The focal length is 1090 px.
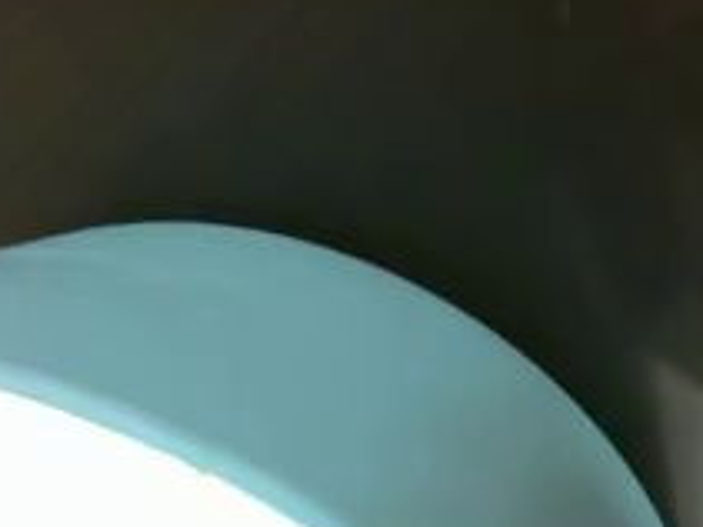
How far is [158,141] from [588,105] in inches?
1.69

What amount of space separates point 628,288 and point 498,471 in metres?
0.023

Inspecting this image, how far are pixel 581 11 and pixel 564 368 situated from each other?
36mm

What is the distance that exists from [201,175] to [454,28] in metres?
0.031

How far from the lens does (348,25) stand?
0.326 ft

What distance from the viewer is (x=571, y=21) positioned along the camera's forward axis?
3.60 inches

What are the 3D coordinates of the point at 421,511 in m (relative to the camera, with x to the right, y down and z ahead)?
(0.005, 0.017, 0.079)

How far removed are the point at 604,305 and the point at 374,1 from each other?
0.116 feet

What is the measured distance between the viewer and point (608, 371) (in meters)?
0.105

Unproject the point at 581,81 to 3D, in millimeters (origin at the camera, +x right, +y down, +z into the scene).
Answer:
(20, -16, 93)

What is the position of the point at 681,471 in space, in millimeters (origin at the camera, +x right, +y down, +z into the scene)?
(33, 21, 107)

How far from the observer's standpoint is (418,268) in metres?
0.108

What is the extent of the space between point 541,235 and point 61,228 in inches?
1.97

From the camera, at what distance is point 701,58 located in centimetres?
8.8

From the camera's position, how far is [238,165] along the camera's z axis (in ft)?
0.362

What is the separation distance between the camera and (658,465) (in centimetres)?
10.7

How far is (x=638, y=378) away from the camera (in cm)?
10.4

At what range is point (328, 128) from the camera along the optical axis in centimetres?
10.5
